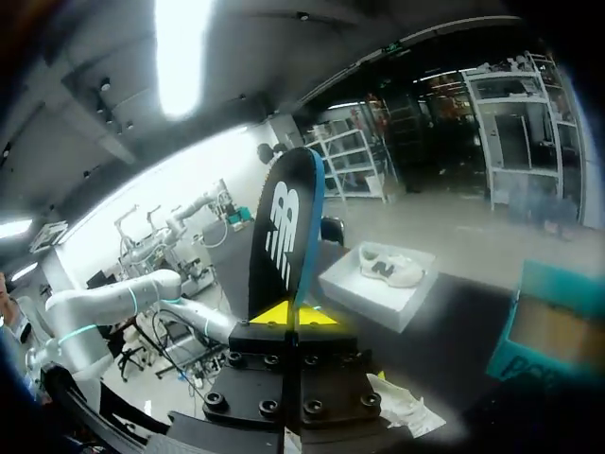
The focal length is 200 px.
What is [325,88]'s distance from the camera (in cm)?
348.9

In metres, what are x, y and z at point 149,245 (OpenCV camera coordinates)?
(-1.268, 0.149, 1.392)

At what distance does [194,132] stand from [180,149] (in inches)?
19.87

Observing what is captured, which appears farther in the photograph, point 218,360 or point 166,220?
point 218,360

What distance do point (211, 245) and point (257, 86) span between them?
3516mm

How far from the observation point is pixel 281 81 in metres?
3.469

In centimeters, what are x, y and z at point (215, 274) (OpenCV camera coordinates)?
(-147.8, 84.8, 337.1)

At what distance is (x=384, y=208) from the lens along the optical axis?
10.705 feet

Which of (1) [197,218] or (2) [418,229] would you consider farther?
(1) [197,218]

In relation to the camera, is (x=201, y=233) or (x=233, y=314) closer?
(x=233, y=314)

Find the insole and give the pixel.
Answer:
(285, 237)

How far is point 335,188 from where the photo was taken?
4.952m

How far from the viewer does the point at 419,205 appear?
2.793 metres

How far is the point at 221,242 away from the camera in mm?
2285

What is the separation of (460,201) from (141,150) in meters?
6.095

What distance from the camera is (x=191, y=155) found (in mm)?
3769

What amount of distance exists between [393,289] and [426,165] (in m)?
4.138

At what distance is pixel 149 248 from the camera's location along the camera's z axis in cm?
138.9
